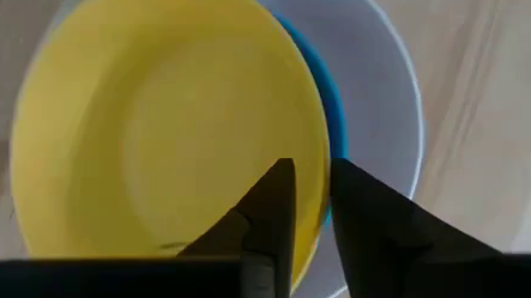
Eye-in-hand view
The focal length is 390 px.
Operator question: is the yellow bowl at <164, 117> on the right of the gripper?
nope
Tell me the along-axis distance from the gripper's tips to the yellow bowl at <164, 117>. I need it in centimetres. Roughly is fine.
4
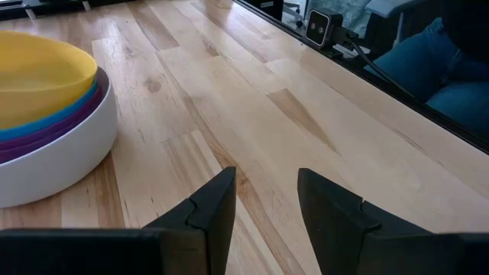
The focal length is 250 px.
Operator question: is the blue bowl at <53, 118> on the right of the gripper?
nope
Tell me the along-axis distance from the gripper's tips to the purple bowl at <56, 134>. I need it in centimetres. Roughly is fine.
8
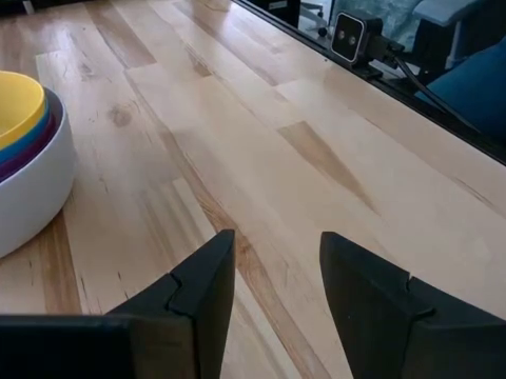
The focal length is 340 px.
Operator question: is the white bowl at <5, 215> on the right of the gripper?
nope
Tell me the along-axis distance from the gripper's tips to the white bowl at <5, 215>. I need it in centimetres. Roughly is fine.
7
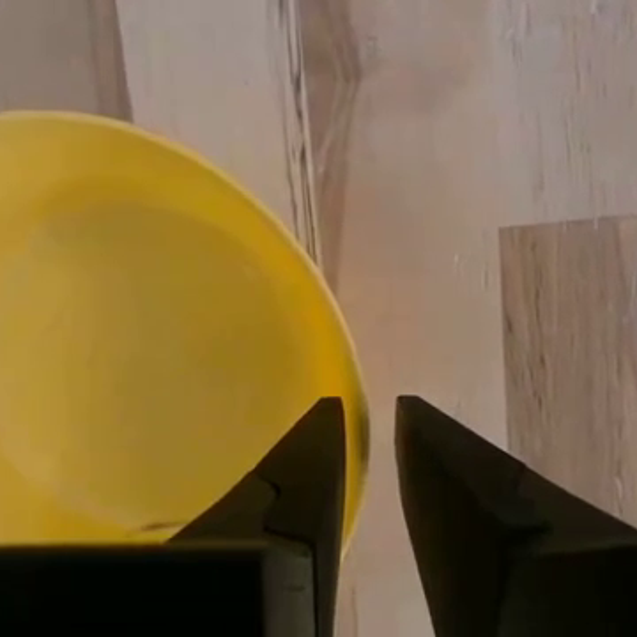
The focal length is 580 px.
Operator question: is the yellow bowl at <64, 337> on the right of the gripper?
nope
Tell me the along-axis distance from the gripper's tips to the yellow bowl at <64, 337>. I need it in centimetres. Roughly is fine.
5
